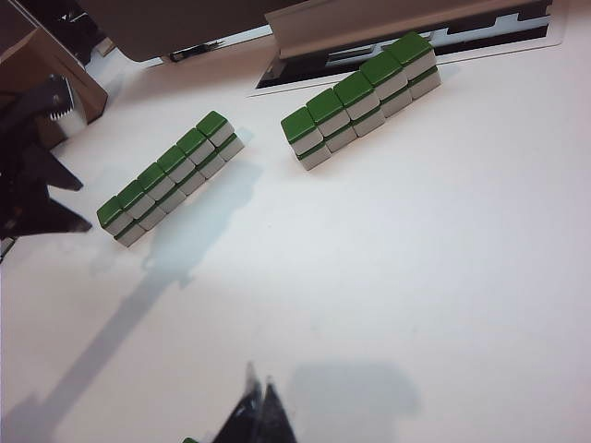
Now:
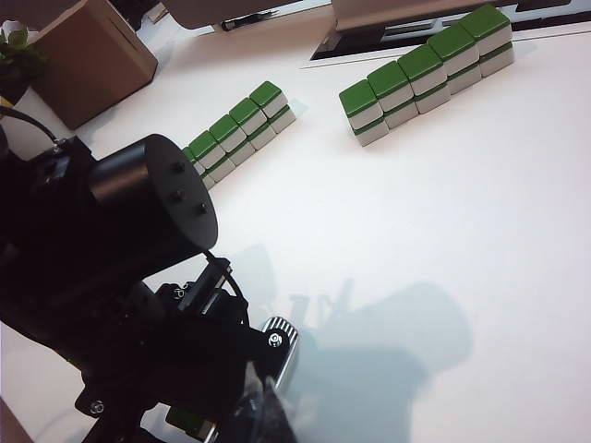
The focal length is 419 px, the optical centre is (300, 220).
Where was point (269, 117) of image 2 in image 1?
[217, 146]
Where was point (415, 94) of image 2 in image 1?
[351, 119]
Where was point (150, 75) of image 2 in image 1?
[100, 109]
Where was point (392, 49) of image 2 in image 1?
[331, 76]
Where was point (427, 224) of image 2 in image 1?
[368, 243]
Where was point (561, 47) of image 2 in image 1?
[482, 68]
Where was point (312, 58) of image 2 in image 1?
[258, 87]
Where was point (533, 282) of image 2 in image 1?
[465, 292]
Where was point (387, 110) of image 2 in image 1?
[327, 135]
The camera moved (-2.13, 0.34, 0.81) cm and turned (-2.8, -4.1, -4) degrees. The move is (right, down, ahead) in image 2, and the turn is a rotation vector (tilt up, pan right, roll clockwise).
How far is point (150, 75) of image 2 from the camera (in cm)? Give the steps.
Match in image 1: (100, 109)
Lens distortion: small
Corrected for the turn = (100, 109) rotated by (2.8, 4.1, 4) degrees = (142, 78)
Disparity in x = 142 - 150 = -8 px, too small to triangulate
Estimated depth ≈ 88.2 cm
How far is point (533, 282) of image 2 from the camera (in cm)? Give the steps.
Match in image 1: (465, 292)
Lens distortion: small
Corrected for the turn = (465, 292) rotated by (2.8, 4.1, 4) degrees = (494, 286)
Disparity in x = 494 - 533 = -39 px
Pixels from centre = 494 - 300 = 194 px
Depth = (focal length × move right - pixels from centre × move ahead) / disparity = (419 × (-2.13) - 194 × 0.81) / (-39) = (-892.47 - 157.14) / (-39) = -1049.61 / (-39) = 26.9 cm
